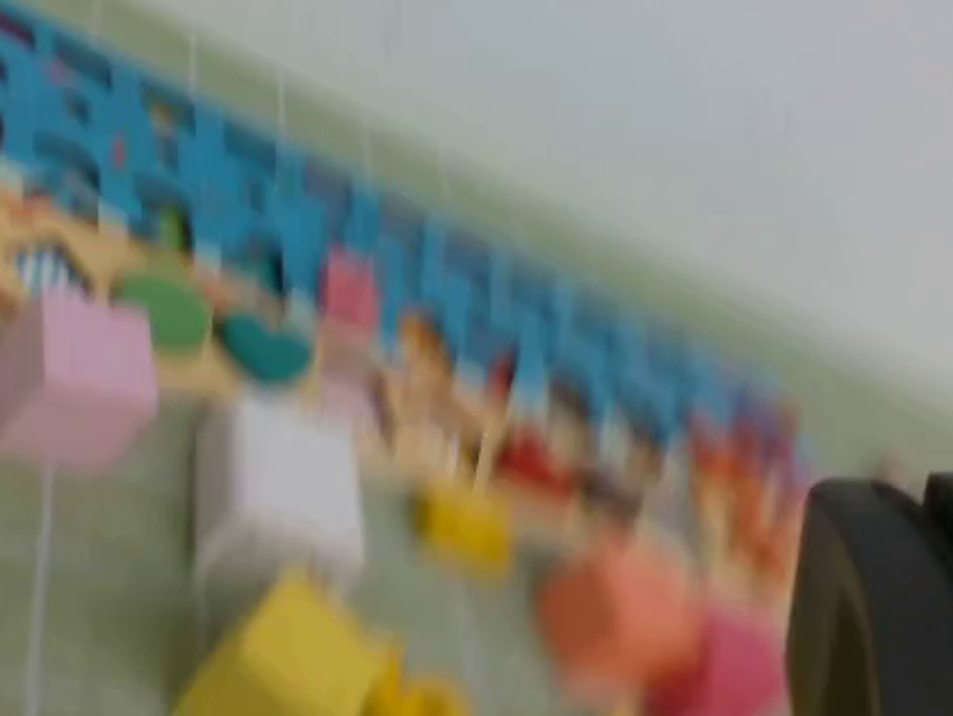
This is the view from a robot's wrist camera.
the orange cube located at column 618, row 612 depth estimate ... 42.5 cm
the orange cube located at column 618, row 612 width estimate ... 5.4 cm
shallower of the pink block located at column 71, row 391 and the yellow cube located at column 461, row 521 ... The pink block
